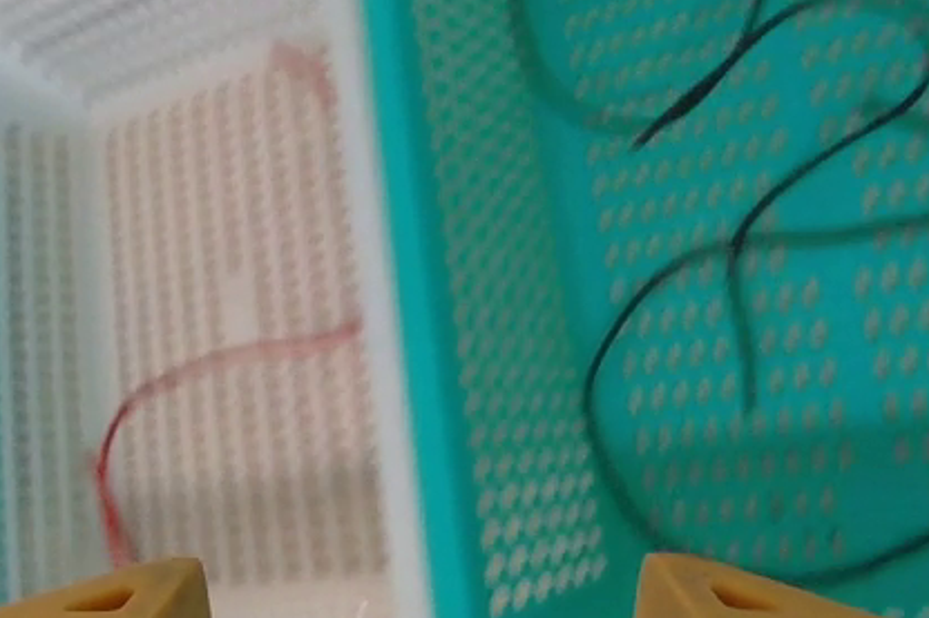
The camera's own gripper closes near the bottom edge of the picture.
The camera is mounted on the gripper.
<question>Give me the range from the camera to the green basket at pixel (382,85).</question>
<answer>306mm.</answer>
<question>aim check on the green basket at pixel (382,85), tolerance 40mm</question>
<answer>Yes.</answer>
